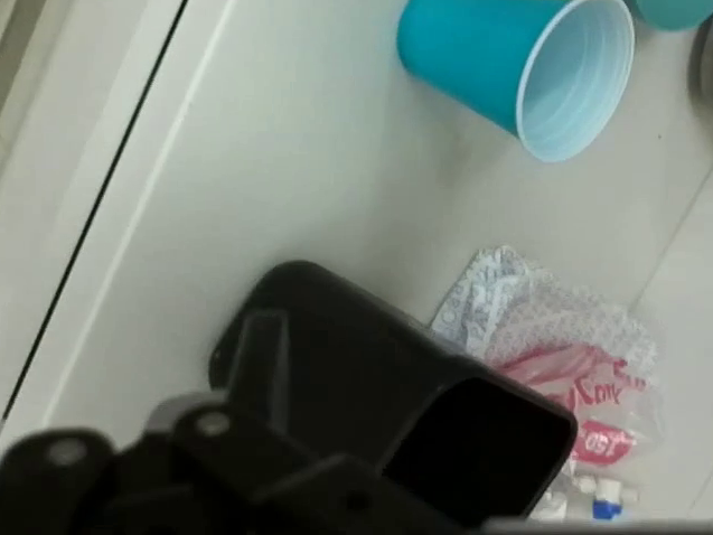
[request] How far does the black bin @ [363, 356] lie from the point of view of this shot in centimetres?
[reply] around 44.6 cm
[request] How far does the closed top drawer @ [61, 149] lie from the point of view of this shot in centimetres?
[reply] around 51.3 cm
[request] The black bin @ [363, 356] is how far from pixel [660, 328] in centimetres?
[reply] around 57.0 cm
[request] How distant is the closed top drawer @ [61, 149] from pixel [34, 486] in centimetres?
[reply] around 44.8 cm
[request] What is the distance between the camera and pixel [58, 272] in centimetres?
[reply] around 49.4 cm
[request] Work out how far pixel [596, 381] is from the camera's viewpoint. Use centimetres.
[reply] around 69.2 cm
